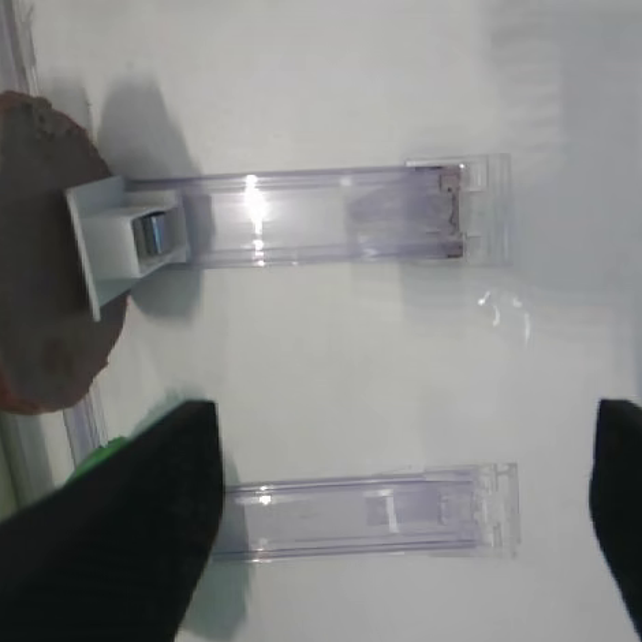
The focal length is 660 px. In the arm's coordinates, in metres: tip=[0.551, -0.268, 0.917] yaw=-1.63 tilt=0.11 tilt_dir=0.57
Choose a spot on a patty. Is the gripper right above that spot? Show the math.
Patty: pixel (23, 260)
Going straight down, the gripper lands at: (426, 272)
Error right in the picture: about -0.104 m
Error up in the picture: about 0.019 m
Picture right, in the arm's axes = (cos(yaw), sin(yaw)) = (cos(-1.63), sin(-1.63)) = (-0.059, -0.998)
Picture up, in the arm's axes = (-sin(yaw), cos(yaw)) = (0.998, -0.059)
Move = error right * picture right + error up * picture up = -0.104 * (-0.059, -0.998) + 0.019 * (0.998, -0.059) = (0.025, 0.103) m
Goal = tip + move = (0.551, -0.268) + (0.025, 0.103) = (0.576, -0.165) m
Length of the move = sqrt(0.025^2 + 0.103^2) = 0.106 m
Lined up (within 0.02 m)? 0.106 >= 0.02, so no
